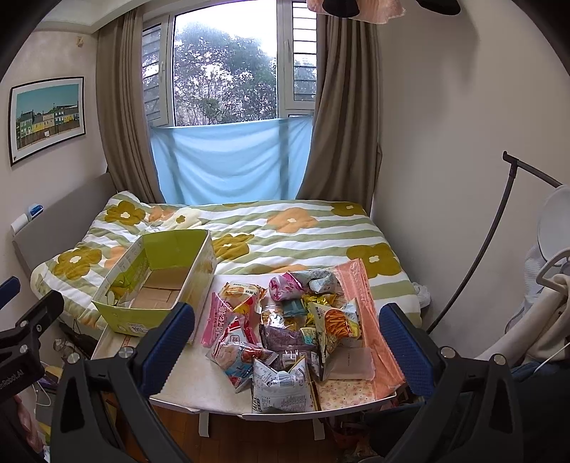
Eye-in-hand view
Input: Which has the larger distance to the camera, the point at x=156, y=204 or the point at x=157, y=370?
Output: the point at x=156, y=204
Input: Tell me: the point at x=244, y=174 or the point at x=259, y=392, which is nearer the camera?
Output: the point at x=259, y=392
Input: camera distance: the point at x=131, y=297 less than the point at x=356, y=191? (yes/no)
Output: yes
